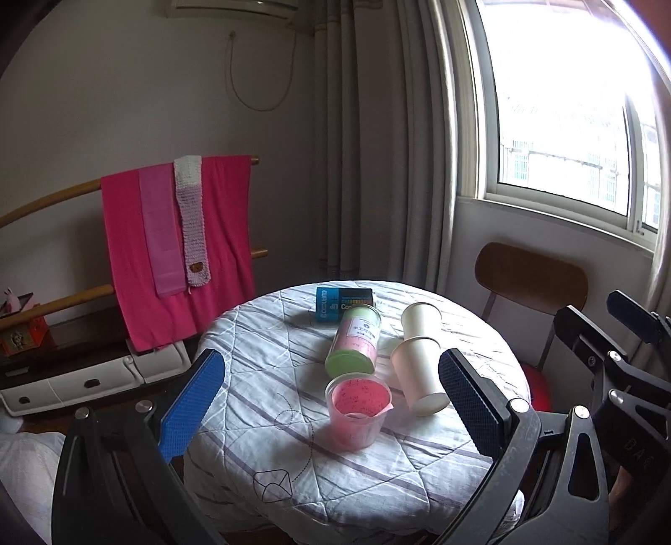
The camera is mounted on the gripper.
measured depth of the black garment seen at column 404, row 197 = can't see any black garment
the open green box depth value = open green box not found
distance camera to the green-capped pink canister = 12.9 inches
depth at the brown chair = 26.8 inches
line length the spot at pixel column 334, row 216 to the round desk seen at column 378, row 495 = 52.7 inches
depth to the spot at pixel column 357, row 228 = 53.2 inches
